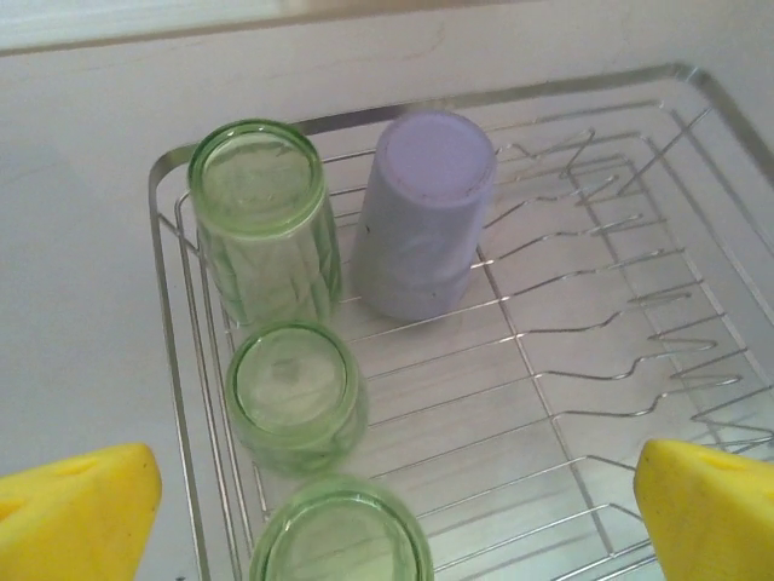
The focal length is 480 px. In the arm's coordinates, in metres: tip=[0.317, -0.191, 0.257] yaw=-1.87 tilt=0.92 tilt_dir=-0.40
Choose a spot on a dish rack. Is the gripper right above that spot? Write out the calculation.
Dish rack: at (611, 327)
Where the gripper would land: (367, 493)
Offset right in the image ≈ 0.203 m
Offset up in the image ≈ 0.131 m
Image right, in the arm's axes = (cos(yaw), sin(yaw)) = (cos(-1.87), sin(-1.87)) = (-0.295, -0.956)
Image up, in the arm's axes = (-sin(yaw), cos(yaw)) = (0.956, -0.295)
Move = offset right × image right + offset up × image up = 0.203 × (-0.295, -0.956) + 0.131 × (0.956, -0.295) = (0.065, -0.233) m
Target = tip + move = (0.317, -0.191) + (0.065, -0.233) = (0.382, -0.424) m
Distance to move = √(0.065² + (-0.233)²) = 0.242 m
Lined up (within 0.02 m)? 0.242 ≥ 0.02, so no
